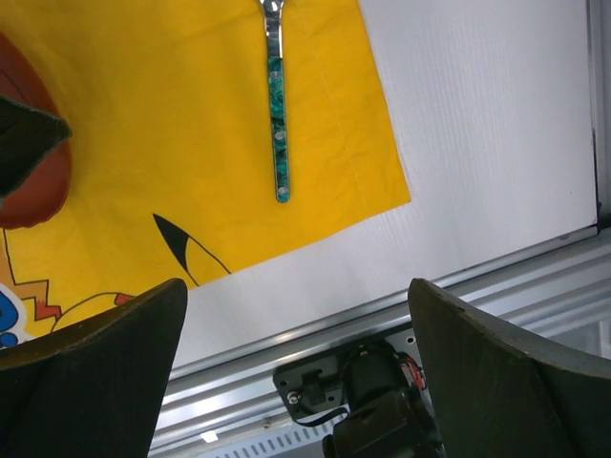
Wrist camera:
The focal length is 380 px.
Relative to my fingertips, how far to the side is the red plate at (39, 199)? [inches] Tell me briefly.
Should be 8.4in to the left.
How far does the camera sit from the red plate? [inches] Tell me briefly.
Maybe 12.0in.
